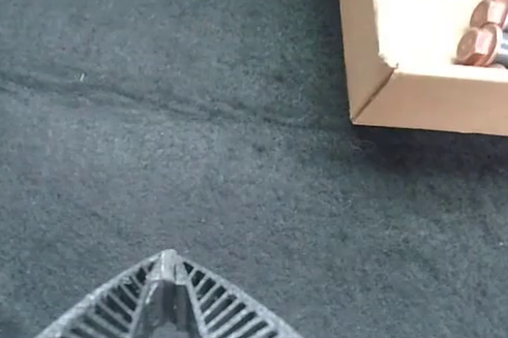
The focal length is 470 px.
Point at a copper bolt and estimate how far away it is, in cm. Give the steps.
Position in the image: (479, 42)
Edges: (458, 45), (499, 45)
Apparent size = 499 - 458 = 41 px
Actual size ≈ 1.7 cm
Distance from the camera = focal length * actual size / apparent size = 470 * 1.7 / 41 = 19.5 cm
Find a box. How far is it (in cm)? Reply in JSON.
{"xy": [408, 3], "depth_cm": 21.7}
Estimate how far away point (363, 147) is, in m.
0.20
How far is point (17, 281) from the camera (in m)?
0.16
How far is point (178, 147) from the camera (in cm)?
18.4
